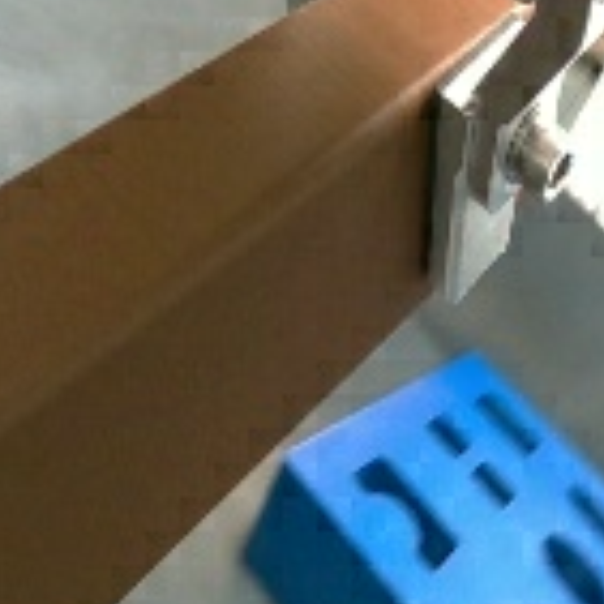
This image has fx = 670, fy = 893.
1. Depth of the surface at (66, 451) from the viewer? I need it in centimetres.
10.2 cm
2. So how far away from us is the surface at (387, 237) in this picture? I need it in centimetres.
13.5 cm
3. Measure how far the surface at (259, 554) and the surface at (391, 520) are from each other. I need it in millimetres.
62 mm
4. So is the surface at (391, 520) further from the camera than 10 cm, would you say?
yes
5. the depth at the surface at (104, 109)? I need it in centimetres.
43.7 cm
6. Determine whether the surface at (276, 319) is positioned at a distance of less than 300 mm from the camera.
yes
